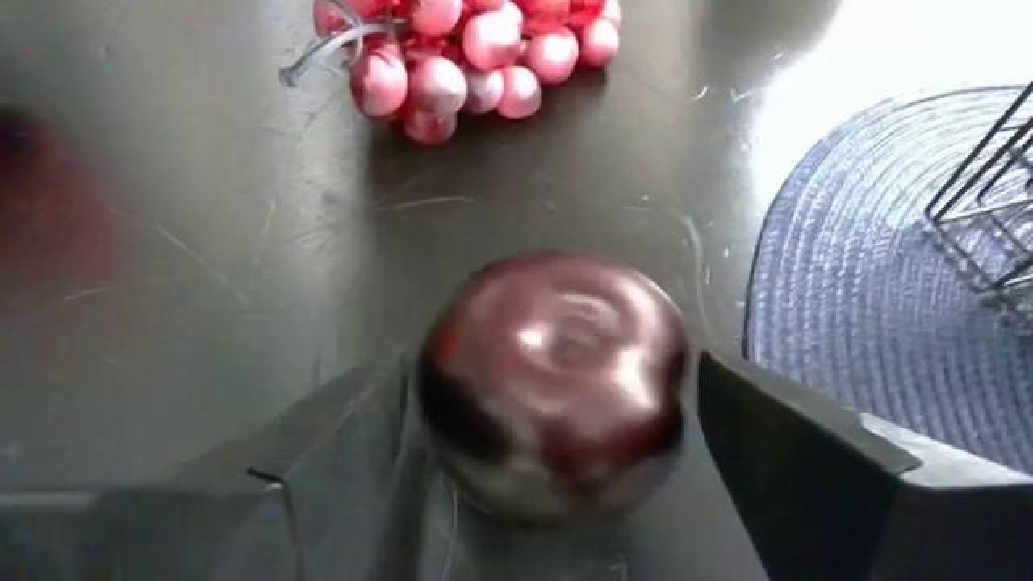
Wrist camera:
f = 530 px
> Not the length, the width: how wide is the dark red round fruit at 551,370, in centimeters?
Just about 5.1 cm.
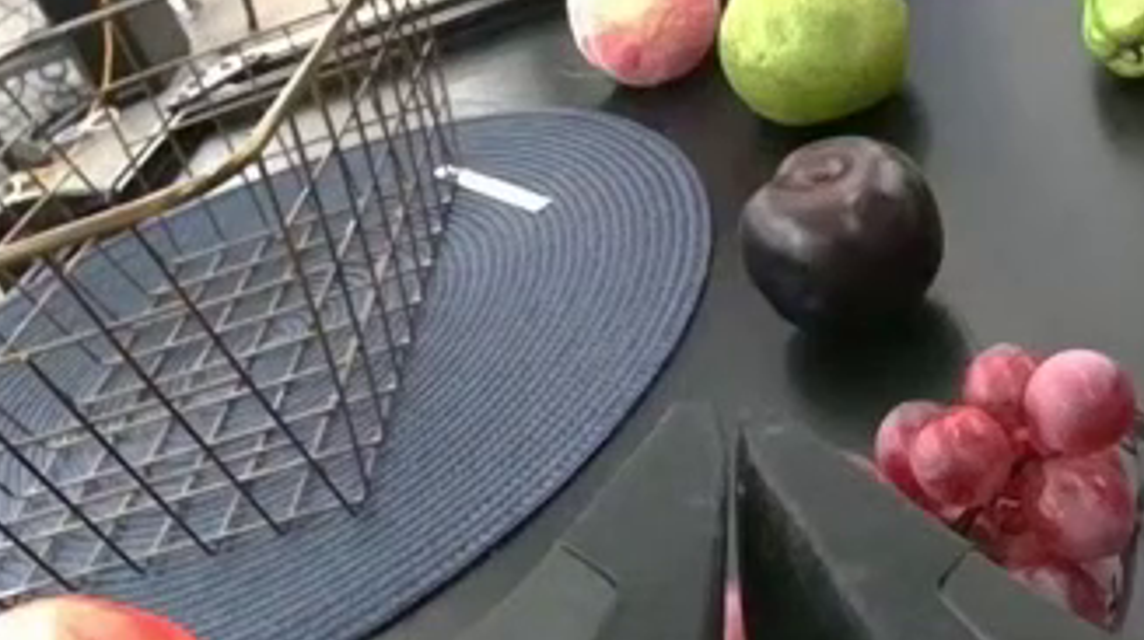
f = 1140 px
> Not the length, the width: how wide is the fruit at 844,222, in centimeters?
Just about 5.2 cm.
